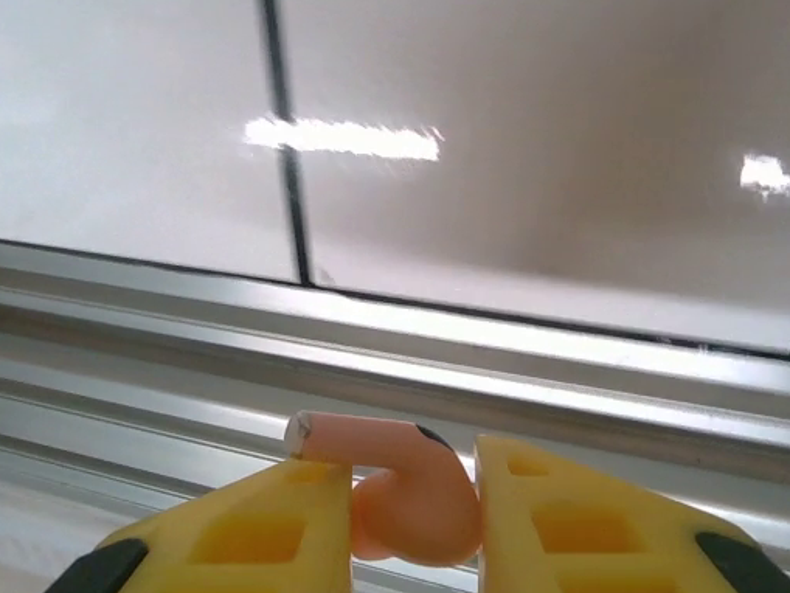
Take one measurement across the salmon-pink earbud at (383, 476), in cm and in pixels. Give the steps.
Actual size ≈ 2.0 cm
Edges: (375, 558), (389, 422)
Size in the image = sqrt((389 - 375)^2 + (558 - 422)^2) = 137 px
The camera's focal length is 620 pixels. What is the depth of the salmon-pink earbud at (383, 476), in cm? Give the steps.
Distance = focal length * actual size / size in the image = 620 * 2.0 / 137 = 9.1 cm
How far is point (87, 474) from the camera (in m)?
0.212
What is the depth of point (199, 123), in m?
0.125
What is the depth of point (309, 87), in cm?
11.4
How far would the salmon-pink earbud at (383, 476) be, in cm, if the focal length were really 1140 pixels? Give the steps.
Distance = focal length * actual size / size in the image = 1140 * 2.0 / 137 = 16.6 cm
